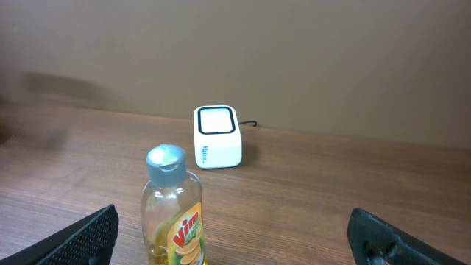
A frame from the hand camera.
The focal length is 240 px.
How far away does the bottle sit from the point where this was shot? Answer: 19.9 centimeters or so.
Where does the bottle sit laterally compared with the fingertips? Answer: Approximately 5.2 centimeters to the left.
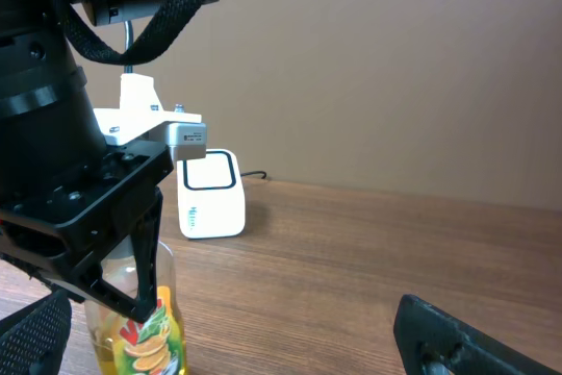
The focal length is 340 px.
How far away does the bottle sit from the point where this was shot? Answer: 21.0 centimeters or so.
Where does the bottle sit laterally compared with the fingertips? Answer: Approximately 5.9 centimeters to the left.
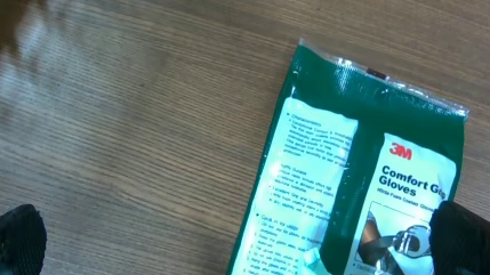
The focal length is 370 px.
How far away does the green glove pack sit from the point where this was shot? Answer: 24.0 centimeters or so.
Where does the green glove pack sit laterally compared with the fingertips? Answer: Approximately 7.9 centimeters to the right.
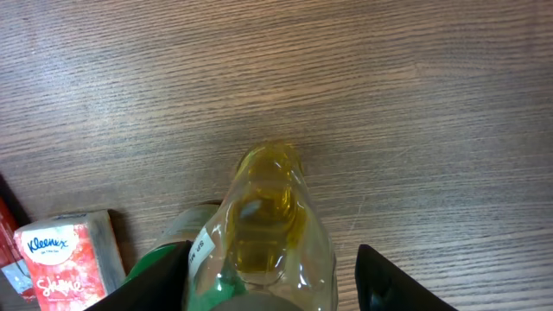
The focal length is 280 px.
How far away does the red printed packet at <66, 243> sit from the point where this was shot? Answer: 18.5 centimeters or so.
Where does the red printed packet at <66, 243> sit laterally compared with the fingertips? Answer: Approximately 13.9 centimeters to the left.
